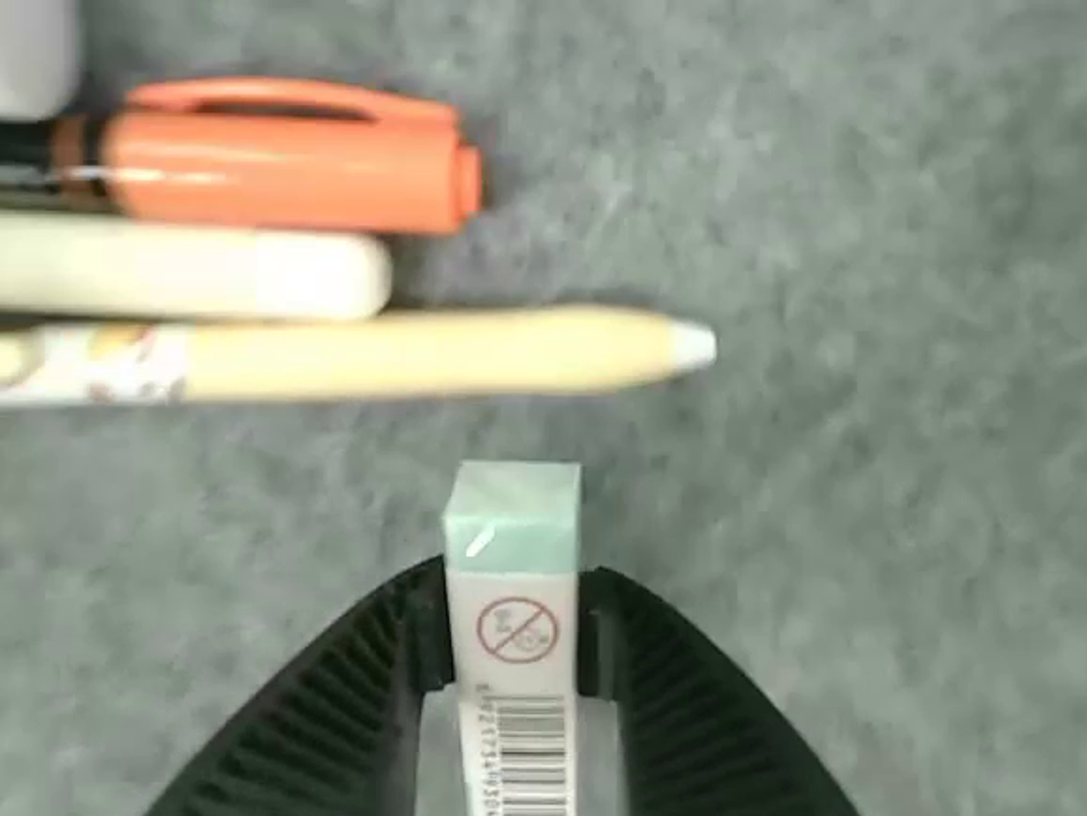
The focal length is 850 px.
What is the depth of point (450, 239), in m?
0.112
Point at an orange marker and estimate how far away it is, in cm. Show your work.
Location: (388, 168)
Opposite edges: (215, 222), (221, 79)
Apparent size = √((221 − 215)² + (222 − 79)²) = 143 px
Real size ≈ 1.6 cm
Distance from the camera = focal length × real size / apparent size = 850 × 1.6 / 143 = 9.5 cm
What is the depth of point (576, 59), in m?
0.101
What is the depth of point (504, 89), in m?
0.103
